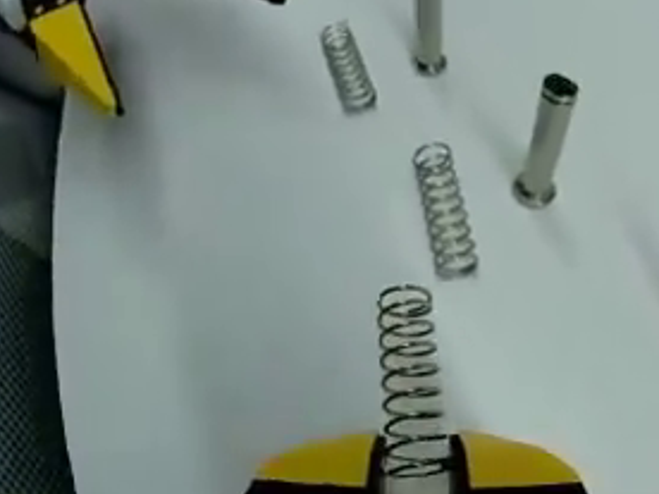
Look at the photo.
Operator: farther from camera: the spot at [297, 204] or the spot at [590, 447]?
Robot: the spot at [297, 204]
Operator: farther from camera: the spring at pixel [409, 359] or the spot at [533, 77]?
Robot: the spot at [533, 77]
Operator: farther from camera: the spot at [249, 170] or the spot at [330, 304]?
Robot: the spot at [249, 170]
